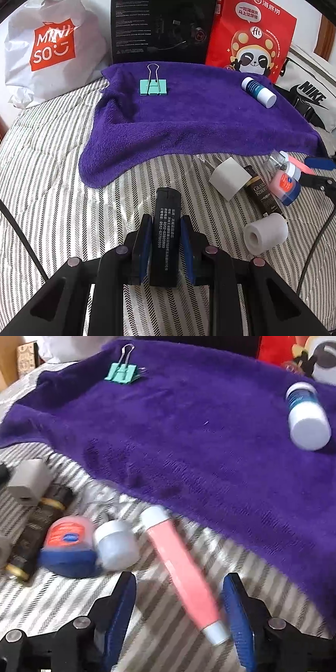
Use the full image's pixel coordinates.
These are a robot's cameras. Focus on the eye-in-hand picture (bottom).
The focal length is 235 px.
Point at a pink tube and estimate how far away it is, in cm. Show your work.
Position in the image: (183, 575)
Endpoints: (171, 581), (198, 567)
Size in the image = √((198 - 171)² + (581 - 567)²) = 30 px
Actual size ≈ 1.7 cm
Distance from the camera = focal length × actual size / size in the image = 235 × 1.7 / 30 = 13.3 cm
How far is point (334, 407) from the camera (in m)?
0.195
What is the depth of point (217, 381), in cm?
24.4
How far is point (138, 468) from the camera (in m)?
0.138
